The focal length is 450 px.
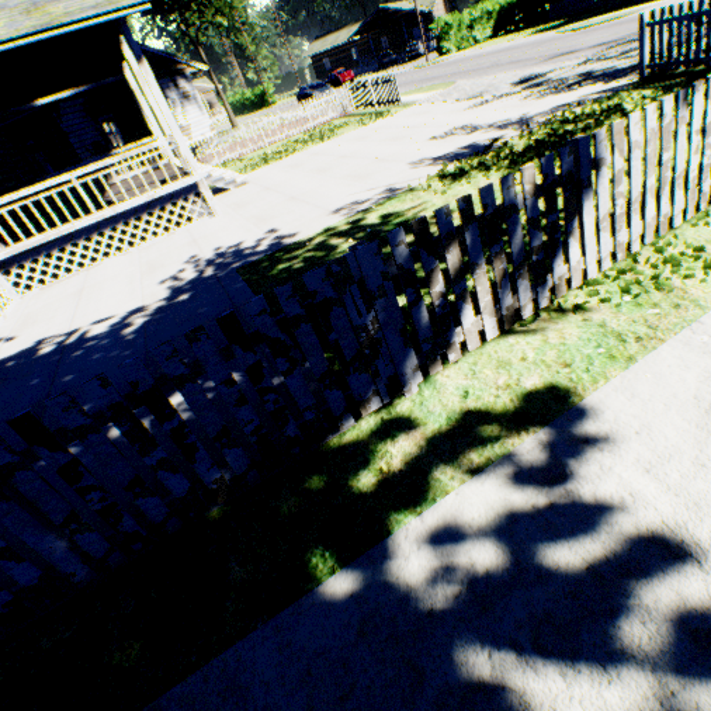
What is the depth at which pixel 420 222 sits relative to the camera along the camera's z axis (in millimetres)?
3001

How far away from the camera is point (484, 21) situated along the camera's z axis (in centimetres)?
3733

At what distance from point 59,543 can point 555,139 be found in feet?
29.7

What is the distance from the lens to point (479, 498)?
266cm

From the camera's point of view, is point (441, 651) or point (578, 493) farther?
point (578, 493)

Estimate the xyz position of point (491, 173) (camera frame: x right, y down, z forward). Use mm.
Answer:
(2359, -3174, 7511)

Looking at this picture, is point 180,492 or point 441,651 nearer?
point 441,651

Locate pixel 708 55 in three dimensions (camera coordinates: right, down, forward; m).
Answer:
(7.04, -5.98, 8.25)

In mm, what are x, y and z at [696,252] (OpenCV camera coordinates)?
(3066, -937, 3833)

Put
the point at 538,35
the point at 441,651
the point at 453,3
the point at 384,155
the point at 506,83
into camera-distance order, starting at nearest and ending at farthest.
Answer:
the point at 441,651 < the point at 384,155 < the point at 506,83 < the point at 538,35 < the point at 453,3

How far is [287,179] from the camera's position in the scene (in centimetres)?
1303

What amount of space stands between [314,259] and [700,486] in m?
5.61

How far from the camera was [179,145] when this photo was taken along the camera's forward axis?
10.7 m

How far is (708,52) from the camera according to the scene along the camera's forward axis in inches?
324

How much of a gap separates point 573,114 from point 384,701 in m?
10.5

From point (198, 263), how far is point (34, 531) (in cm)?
659

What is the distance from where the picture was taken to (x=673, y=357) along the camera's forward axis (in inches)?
118

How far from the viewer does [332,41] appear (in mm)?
66245

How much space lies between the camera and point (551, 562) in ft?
7.36

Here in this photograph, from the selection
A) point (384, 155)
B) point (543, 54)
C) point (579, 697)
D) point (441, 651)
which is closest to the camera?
point (579, 697)

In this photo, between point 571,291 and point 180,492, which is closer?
point 180,492

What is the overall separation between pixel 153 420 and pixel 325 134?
17728mm

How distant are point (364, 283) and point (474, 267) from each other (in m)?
0.91
